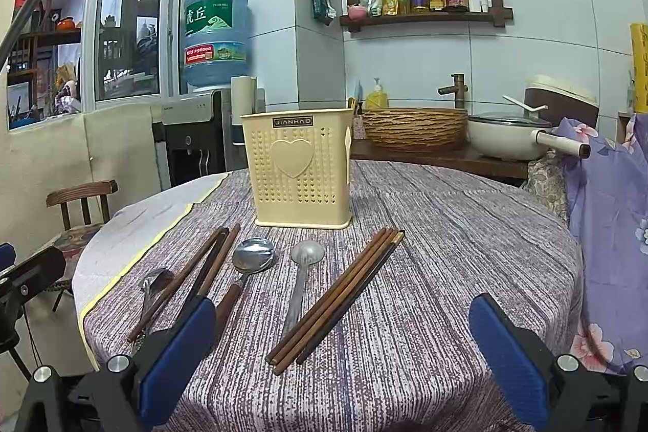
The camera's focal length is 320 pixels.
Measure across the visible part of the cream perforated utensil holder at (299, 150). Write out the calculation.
Real size ~ 13.4 cm
Opposite edges: (249, 169), (349, 169)
Size in pixels = 349 - 249 = 100 px
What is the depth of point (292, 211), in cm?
42.3
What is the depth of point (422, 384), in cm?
16.8
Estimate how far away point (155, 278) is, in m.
0.27
